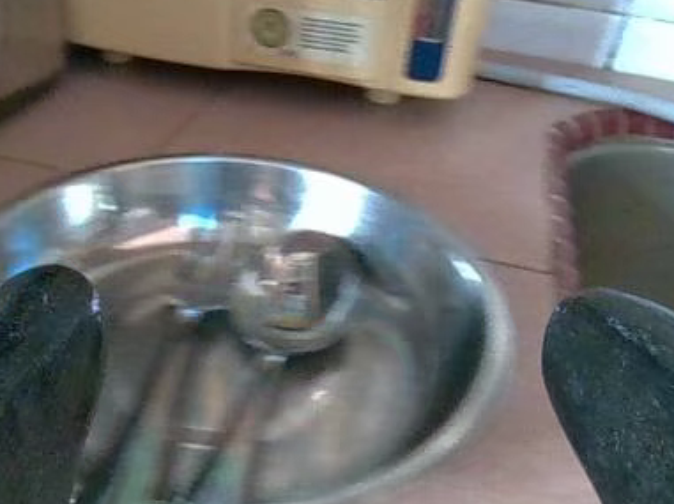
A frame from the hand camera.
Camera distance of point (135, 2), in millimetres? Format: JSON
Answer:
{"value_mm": 364}
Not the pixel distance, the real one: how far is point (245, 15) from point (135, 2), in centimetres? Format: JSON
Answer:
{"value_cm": 5.8}
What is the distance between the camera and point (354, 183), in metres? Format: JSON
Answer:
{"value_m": 0.266}
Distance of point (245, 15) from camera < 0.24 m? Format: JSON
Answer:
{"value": false}
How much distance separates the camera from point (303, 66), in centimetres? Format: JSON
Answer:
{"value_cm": 36.9}
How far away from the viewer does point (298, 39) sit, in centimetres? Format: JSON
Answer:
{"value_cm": 36.2}
